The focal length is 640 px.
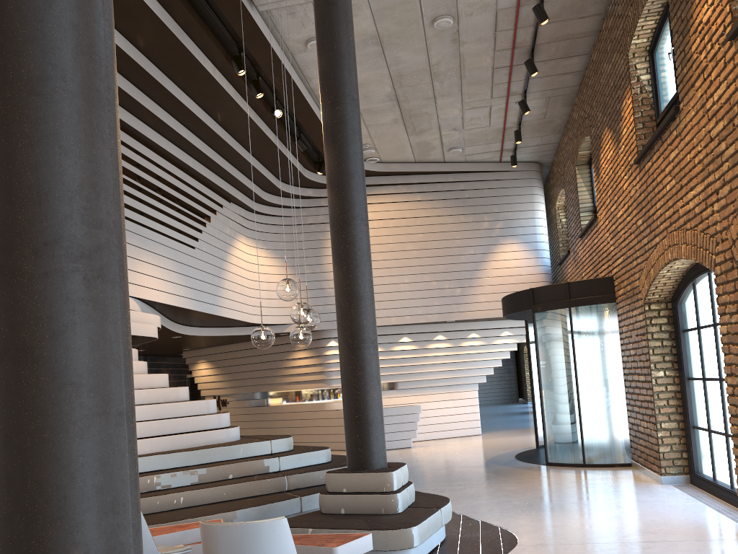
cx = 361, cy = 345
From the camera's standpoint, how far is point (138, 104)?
845 cm

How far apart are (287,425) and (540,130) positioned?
860 cm

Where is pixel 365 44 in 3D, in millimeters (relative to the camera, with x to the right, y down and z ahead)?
(57, -4159, 8775)

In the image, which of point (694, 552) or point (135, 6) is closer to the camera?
point (694, 552)

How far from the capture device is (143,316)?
28.9 ft

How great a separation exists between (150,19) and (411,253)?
784 centimetres

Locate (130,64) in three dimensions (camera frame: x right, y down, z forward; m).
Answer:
(-2.83, -3.44, 7.78)

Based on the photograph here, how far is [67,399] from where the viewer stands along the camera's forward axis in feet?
4.94

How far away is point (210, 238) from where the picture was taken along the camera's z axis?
11271 millimetres

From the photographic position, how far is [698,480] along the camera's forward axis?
735 centimetres

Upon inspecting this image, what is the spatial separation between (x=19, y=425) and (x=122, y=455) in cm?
25

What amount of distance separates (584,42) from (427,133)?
3.58m

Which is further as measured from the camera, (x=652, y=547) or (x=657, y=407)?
(x=657, y=407)

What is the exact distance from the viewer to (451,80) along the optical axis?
10.0m

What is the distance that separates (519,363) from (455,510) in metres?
24.6

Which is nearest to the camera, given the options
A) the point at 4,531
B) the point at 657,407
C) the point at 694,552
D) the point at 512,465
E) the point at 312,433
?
the point at 4,531

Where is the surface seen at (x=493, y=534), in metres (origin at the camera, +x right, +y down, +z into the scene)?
(1.23, 1.77, 5.94)

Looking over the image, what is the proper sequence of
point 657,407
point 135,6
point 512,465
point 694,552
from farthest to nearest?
point 512,465
point 657,407
point 135,6
point 694,552

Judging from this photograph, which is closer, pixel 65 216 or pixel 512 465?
pixel 65 216

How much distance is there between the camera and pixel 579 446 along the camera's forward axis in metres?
9.47

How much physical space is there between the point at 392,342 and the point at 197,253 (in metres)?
5.36

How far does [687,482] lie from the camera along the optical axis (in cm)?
763

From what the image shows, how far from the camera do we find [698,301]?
7.00 m
